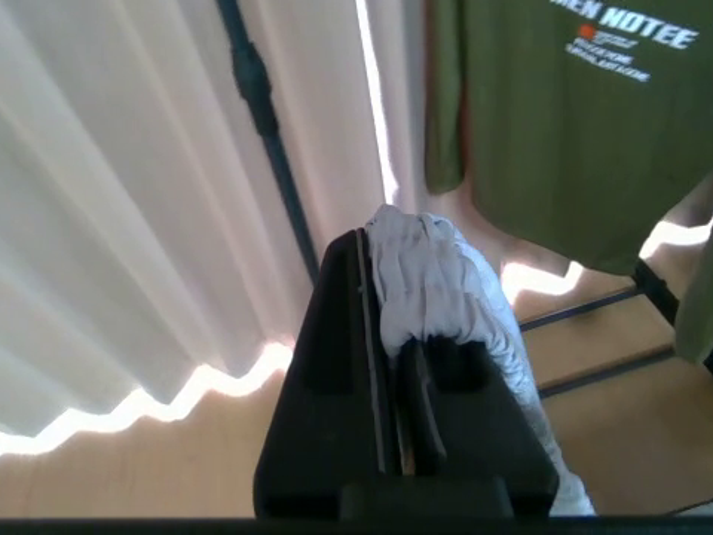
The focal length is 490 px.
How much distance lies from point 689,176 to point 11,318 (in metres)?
1.025

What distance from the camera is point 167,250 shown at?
0.788 metres

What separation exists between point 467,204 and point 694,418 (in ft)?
2.015

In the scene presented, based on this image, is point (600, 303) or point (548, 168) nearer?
point (548, 168)

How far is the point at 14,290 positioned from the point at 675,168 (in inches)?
37.85

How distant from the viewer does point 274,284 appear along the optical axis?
0.979 meters

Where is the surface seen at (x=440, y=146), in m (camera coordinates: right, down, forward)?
(0.137, -0.198, 0.796)

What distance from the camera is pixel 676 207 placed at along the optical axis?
629 millimetres

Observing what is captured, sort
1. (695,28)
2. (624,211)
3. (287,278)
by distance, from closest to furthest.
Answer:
(695,28)
(624,211)
(287,278)

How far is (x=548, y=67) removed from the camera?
60.7 cm

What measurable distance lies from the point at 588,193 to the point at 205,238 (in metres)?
0.610

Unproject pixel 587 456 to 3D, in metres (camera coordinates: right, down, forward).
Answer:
(0.447, 0.367, 0.951)

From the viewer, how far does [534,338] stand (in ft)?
3.699

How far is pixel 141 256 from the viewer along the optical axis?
795mm

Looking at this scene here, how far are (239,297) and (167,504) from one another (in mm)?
489

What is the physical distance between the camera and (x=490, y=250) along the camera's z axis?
108.5cm

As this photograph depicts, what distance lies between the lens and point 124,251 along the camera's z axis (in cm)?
79.3

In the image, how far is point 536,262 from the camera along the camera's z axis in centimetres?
117.5

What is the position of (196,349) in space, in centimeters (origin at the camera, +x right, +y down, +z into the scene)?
(-36.4, 18.7, 109.5)

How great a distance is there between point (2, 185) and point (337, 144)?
459 millimetres

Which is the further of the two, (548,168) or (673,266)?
(673,266)

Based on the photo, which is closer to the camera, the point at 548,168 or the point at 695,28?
the point at 695,28

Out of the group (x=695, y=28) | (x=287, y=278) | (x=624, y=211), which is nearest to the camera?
(x=695, y=28)
